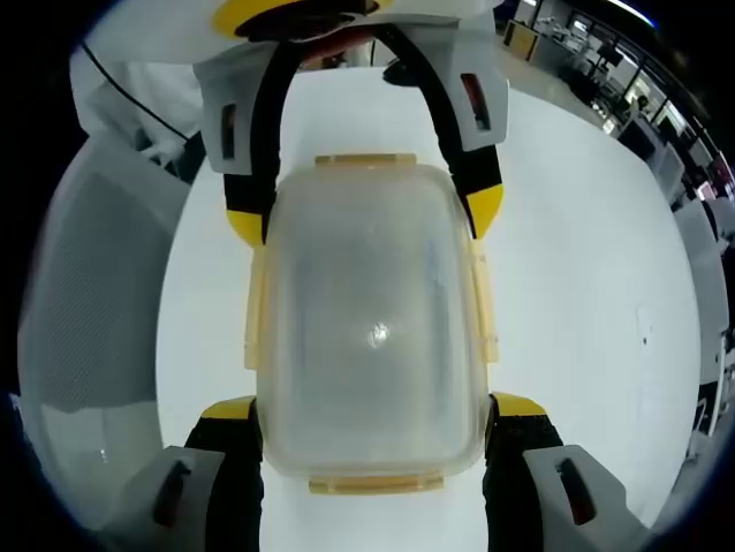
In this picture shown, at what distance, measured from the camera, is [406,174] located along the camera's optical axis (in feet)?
0.513

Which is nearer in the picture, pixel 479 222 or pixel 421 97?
pixel 479 222

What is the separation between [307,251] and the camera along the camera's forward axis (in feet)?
0.478

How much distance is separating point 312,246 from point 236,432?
0.366 feet

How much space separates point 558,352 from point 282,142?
0.366 meters

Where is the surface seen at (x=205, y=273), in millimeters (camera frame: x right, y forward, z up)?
(-152, 192, 3)

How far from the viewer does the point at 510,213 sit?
211mm

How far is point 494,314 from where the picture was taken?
0.586 feet

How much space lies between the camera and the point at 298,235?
146 millimetres

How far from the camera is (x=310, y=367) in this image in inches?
5.07

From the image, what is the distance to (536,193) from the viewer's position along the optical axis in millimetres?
223

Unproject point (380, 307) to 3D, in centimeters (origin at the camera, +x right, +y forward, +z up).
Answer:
(0.8, 14.3, -1.8)

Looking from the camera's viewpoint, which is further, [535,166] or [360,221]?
[535,166]

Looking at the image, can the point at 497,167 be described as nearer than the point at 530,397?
Yes

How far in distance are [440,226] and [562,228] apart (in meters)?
0.185

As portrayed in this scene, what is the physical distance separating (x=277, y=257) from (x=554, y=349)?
0.782ft

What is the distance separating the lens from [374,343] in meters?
0.136
